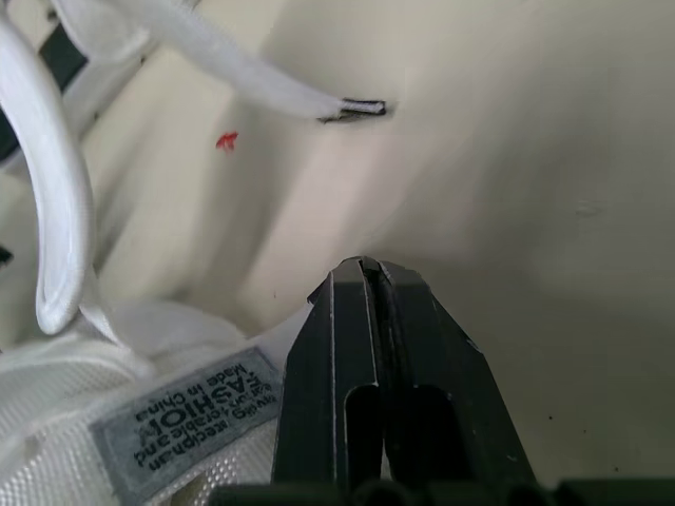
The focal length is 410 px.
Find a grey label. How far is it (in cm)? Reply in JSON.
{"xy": [186, 416], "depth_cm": 7.5}
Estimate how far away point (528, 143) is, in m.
0.098
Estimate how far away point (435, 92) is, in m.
0.118
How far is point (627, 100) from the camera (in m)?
0.090
